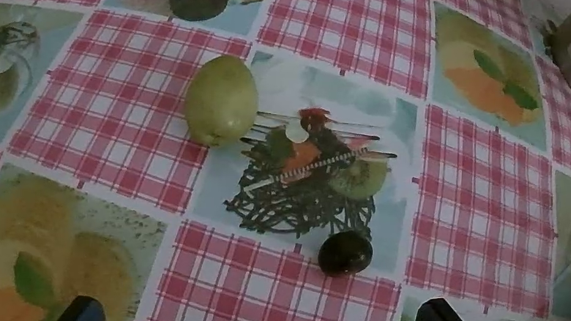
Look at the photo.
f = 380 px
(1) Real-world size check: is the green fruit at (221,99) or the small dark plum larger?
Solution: green fruit
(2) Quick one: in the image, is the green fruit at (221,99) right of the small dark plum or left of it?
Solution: left
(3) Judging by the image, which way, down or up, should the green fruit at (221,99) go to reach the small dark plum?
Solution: down
